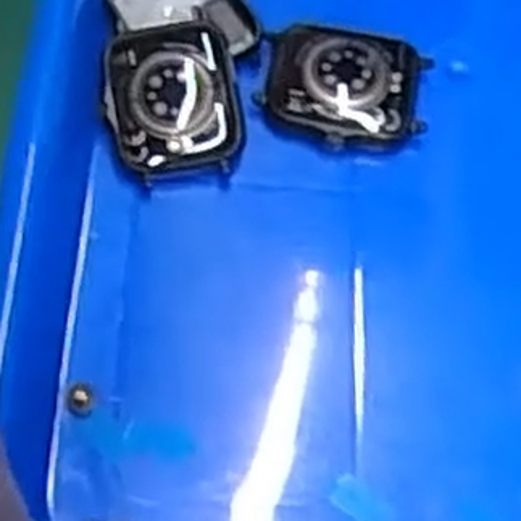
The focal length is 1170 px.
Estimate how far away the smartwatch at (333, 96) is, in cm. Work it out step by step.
Edge pixels: (263, 88), (419, 88)
Actual span ≈ 4.5 cm
Span in pixels = 419 - 263 = 156 px
Distance = focal length * actual span / span in pixels = 1170 * 4.5 / 156 = 33.8 cm
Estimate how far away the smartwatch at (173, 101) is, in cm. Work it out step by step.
Edge pixels: (174, 23), (173, 178)
Actual span ≈ 4.4 cm
Span in pixels = sqrt((174 - 173)^2 + (178 - 23)^2) = 155 px
Distance = focal length * actual span / span in pixels = 1170 * 4.4 / 155 = 33.2 cm
